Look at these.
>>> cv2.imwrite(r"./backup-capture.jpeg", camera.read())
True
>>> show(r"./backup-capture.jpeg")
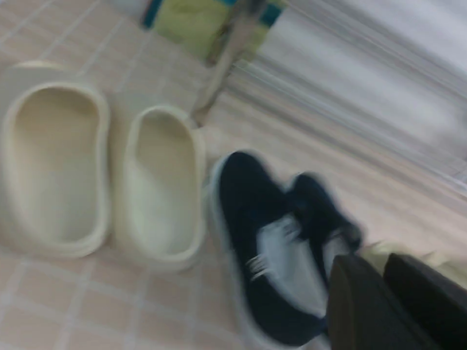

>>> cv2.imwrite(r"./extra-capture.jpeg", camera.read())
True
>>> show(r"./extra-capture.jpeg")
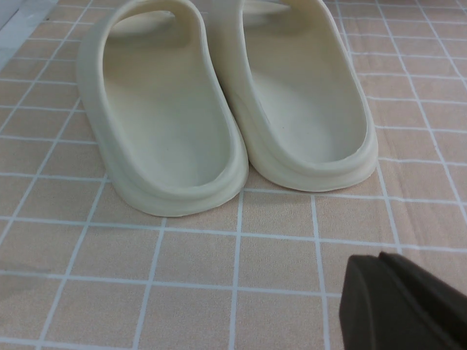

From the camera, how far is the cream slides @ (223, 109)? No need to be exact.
approx. 30 centimetres
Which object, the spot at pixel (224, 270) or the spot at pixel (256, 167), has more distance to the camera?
the spot at pixel (256, 167)
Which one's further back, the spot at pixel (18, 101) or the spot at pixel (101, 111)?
the spot at pixel (18, 101)
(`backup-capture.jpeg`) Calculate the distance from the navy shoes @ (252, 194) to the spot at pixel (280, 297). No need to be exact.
approx. 13 centimetres
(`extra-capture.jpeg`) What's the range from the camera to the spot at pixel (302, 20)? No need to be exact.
approx. 37 centimetres
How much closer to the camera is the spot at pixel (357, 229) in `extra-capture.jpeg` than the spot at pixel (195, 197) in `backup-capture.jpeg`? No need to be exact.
17 centimetres
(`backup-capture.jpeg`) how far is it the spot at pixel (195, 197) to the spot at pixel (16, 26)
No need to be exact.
approx. 35 centimetres
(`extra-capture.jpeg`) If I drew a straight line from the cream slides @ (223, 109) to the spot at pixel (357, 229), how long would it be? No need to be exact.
approx. 12 centimetres
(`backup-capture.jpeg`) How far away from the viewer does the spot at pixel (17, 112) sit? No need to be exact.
approx. 42 centimetres
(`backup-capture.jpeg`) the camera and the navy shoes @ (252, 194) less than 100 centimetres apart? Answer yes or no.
yes
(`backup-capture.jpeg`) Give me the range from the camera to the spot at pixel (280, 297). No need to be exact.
approx. 37 centimetres
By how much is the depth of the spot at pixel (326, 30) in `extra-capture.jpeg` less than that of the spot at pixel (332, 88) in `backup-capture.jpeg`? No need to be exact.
52 centimetres
